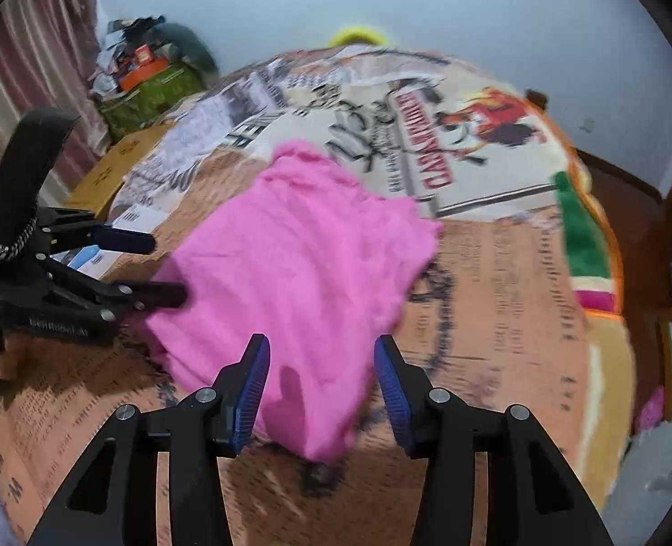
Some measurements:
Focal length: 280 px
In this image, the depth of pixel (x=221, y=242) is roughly 184 mm.
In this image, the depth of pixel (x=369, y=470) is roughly 128 mm.
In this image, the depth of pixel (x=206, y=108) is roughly 551 mm.
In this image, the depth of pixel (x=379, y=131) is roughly 383 mm.
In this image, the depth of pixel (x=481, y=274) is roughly 210 mm.
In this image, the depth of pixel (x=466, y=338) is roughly 167 mm.
